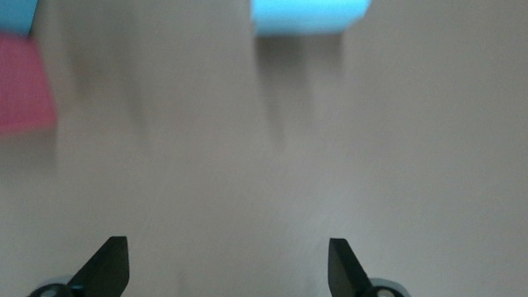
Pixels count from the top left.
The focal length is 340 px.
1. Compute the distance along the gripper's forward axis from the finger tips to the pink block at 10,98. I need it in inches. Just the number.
1.8
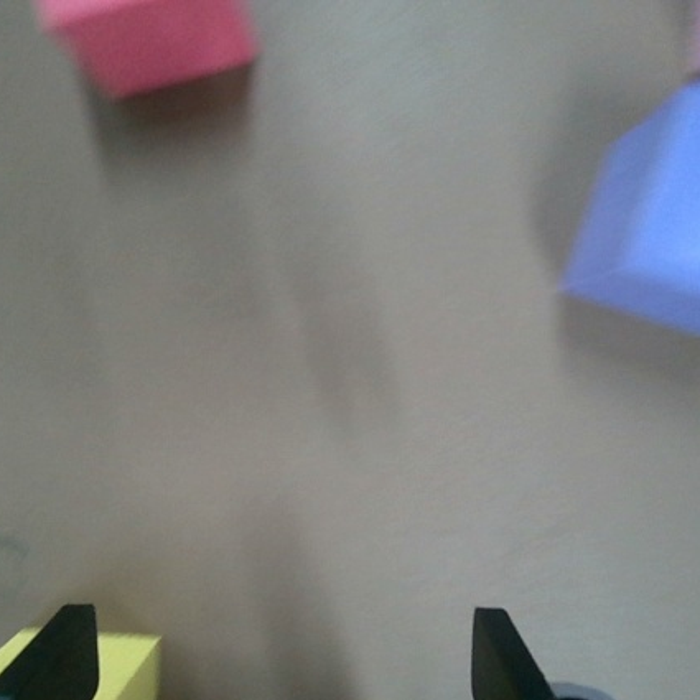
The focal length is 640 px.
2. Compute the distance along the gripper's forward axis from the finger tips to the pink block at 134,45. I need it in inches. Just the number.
2.8
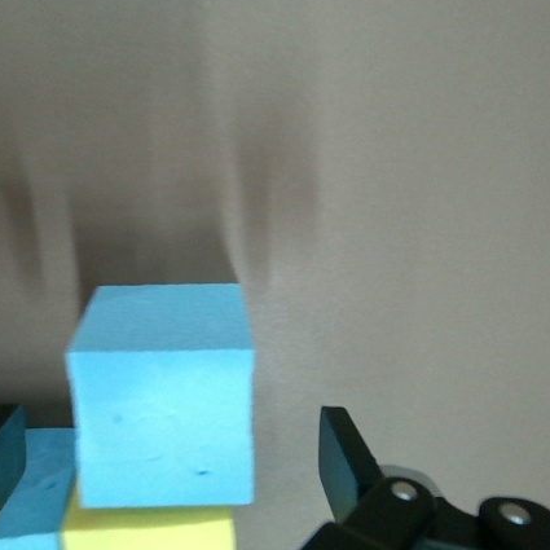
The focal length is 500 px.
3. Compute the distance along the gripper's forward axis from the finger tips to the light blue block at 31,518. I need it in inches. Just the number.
0.4
